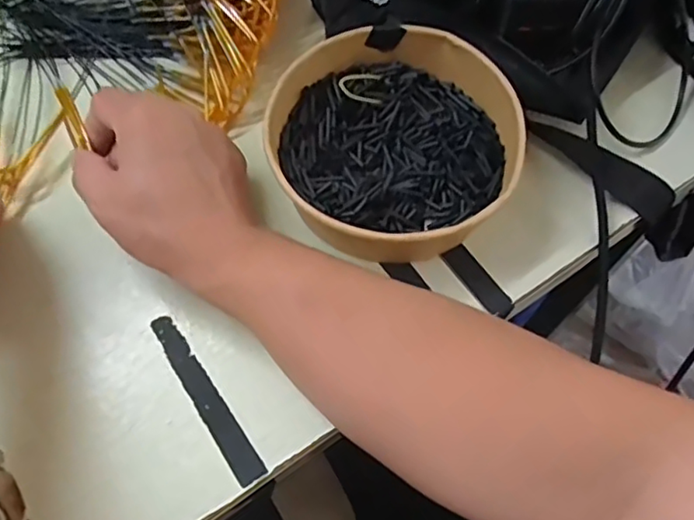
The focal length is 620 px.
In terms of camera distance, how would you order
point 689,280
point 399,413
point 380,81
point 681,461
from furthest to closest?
point 689,280 > point 380,81 > point 399,413 > point 681,461

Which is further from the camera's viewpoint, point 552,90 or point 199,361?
point 552,90

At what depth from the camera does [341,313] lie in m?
0.290

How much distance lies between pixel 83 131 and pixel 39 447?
0.174 m

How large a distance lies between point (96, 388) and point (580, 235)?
11.32 inches

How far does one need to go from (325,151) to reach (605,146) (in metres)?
0.169

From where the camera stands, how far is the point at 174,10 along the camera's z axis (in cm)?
41.3

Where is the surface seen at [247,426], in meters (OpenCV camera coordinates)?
(-0.051, 0.086, 0.319)

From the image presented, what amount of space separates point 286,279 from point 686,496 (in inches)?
7.30

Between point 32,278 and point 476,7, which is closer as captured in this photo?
point 32,278

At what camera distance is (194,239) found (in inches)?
11.82

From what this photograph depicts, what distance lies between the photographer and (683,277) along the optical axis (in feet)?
2.775

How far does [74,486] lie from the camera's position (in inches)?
12.16

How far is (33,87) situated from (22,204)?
0.270 ft

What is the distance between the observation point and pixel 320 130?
0.374 metres

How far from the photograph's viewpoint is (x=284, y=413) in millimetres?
323

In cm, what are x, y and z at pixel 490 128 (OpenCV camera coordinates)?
(8.8, -8.0, 37.6)

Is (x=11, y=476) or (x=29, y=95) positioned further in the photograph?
(x=29, y=95)

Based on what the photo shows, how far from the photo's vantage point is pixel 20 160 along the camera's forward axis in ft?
1.248

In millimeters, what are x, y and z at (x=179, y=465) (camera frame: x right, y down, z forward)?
(-84, 104, 311)

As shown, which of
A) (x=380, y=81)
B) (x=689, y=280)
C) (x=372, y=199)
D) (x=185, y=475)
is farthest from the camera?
(x=689, y=280)

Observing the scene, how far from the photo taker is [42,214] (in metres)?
0.375

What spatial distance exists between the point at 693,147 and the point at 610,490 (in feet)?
0.966
